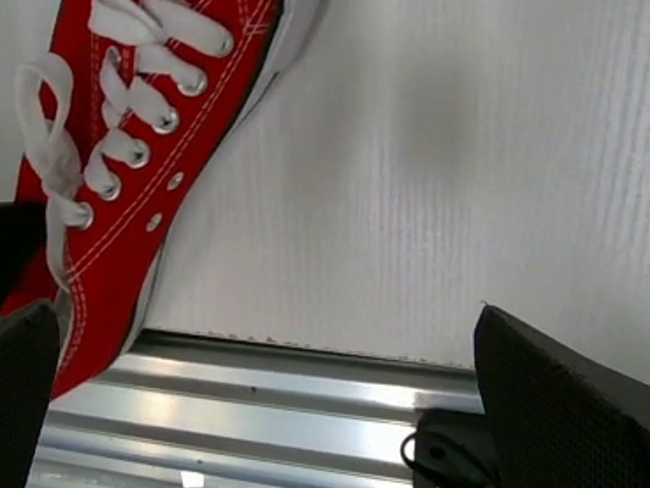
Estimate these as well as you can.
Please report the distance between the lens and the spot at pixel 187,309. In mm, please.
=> Looks like 313 millimeters.
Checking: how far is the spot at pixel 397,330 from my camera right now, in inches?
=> Its depth is about 11.5 inches.
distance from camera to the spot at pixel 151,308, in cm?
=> It's roughly 31.6 centimeters from the lens.
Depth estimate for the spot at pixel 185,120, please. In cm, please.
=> Somewhere near 23.0 centimeters.
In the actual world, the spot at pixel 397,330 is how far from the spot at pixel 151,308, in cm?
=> Roughly 11.4 centimeters.
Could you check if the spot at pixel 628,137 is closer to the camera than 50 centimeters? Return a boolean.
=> True
